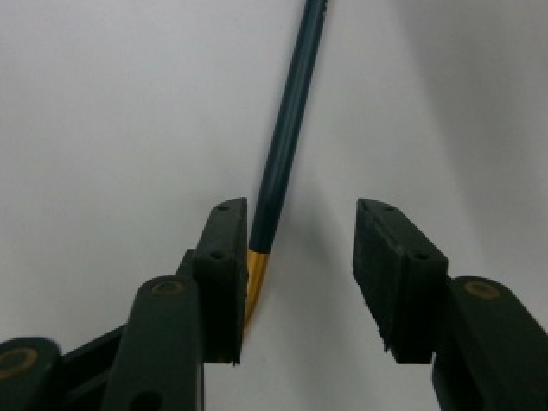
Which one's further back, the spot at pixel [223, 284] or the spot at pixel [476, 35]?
the spot at pixel [476, 35]

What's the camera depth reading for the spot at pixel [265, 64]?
11.2 cm

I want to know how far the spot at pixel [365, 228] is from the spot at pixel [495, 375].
4.5 cm

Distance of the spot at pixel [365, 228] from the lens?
9.0 cm

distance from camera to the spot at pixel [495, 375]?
4.9 cm

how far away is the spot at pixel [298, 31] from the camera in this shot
11.1 cm

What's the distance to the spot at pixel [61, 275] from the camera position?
12.4 cm

